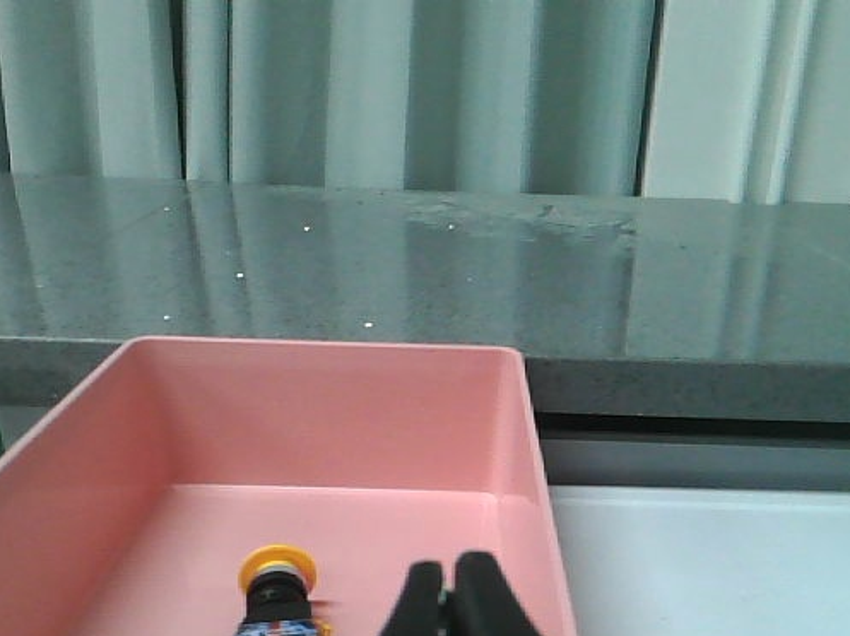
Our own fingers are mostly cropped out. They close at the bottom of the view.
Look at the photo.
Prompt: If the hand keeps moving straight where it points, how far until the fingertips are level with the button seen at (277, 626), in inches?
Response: 8.7 in

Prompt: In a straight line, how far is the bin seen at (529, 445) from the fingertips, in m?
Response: 0.296 m

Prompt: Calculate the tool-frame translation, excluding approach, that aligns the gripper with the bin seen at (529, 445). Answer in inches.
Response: 1.4 in right and 3.9 in down

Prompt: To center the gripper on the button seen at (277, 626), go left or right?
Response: left

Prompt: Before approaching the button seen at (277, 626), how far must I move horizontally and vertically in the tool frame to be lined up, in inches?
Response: 3.2 in left and 6.4 in down

